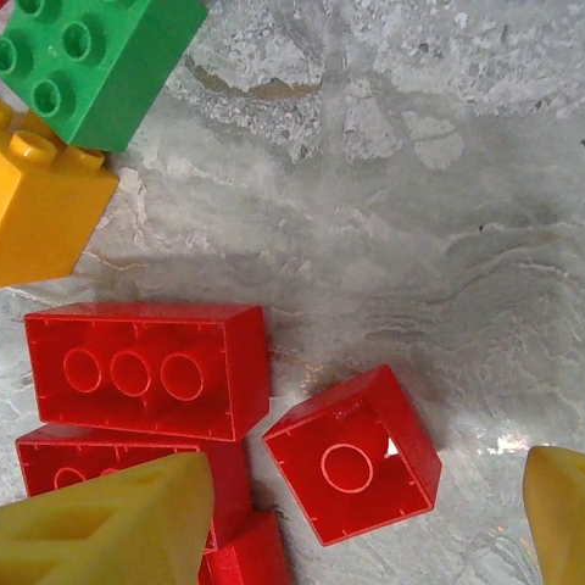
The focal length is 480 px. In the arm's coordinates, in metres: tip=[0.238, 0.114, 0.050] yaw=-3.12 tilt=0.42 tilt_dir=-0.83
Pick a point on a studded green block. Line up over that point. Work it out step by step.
Studded green block: pixel (87, 61)
Where the gripper would land: (393, 429)
Offset right in the picture ≈ -0.071 m
Offset up in the picture ≈ 0.089 m
Picture right, in the arm's axes = (cos(yaw), sin(yaw)) = (cos(-3.12), sin(-3.12)) = (-1.000, -0.022)
Picture up, in the arm's axes = (-sin(yaw), cos(yaw)) = (0.022, -1.000)
Move = offset right * picture right + offset up * picture up = -0.071 * (-1.000, -0.022) + 0.089 * (0.022, -1.000) = (0.073, -0.087) m
Goal = tip + move = (0.238, 0.114) + (0.073, -0.087) = (0.311, 0.027) m
Distance to move = sqrt(0.073^2 + (-0.087)^2) = 0.114 m
Lined up to begin with (within 0.02 m)? 0.114 >= 0.02, so no
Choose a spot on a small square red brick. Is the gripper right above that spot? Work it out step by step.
Small square red brick: pixel (352, 457)
Where the gripper would land: (393, 429)
Offset right in the picture ≈ -0.010 m
Offset up in the picture ≈ -0.007 m
Picture right, in the arm's axes = (cos(yaw), sin(yaw)) = (cos(-3.12), sin(-3.12)) = (-1.000, -0.022)
Picture up, in the arm's axes = (-sin(yaw), cos(yaw)) = (0.022, -1.000)
Move = offset right * picture right + offset up * picture up = -0.010 * (-1.000, -0.022) + (-0.007) * (0.022, -1.000) = (0.010, 0.007) m
Goal = tip + move = (0.238, 0.114) + (0.010, 0.007) = (0.248, 0.121) m
Distance to move = sqrt(0.010^2 + 0.007^2) = 0.012 m
Lined up (within 0.02 m)? 0.012 < 0.02, so yes
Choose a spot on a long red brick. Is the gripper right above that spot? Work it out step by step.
Long red brick: pixel (149, 368)
Where the gripper would land: (393, 429)
Offset right in the picture ≈ -0.063 m
Offset up in the picture ≈ 0.013 m
Picture right, in the arm's axes = (cos(yaw), sin(yaw)) = (cos(-3.12), sin(-3.12)) = (-1.000, -0.022)
Picture up, in the arm's axes = (-sin(yaw), cos(yaw)) = (0.022, -1.000)
Move = offset right * picture right + offset up * picture up = -0.063 * (-1.000, -0.022) + 0.013 * (0.022, -1.000) = (0.063, -0.012) m
Goal = tip + move = (0.238, 0.114) + (0.063, -0.012) = (0.301, 0.102) m
Distance to move = sqrt(0.063^2 + (-0.012)^2) = 0.064 m
Lined up (within 0.02 m)? 0.064 >= 0.02, so no
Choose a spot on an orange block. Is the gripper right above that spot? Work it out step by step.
Orange block: pixel (27, 207)
Where the gripper would land: (393, 429)
Offset right in the picture ≈ -0.091 m
Offset up in the picture ≈ 0.055 m
Picture right, in the arm's axes = (cos(yaw), sin(yaw)) = (cos(-3.12), sin(-3.12)) = (-1.000, -0.022)
Picture up, in the arm's axes = (-sin(yaw), cos(yaw)) = (0.022, -1.000)
Move = offset right * picture right + offset up * picture up = -0.091 * (-1.000, -0.022) + 0.055 * (0.022, -1.000) = (0.092, -0.053) m
Goal = tip + move = (0.238, 0.114) + (0.092, -0.053) = (0.330, 0.061) m
Distance to move = sqrt(0.092^2 + (-0.053)^2) = 0.106 m
Lined up (within 0.02 m)? 0.106 >= 0.02, so no
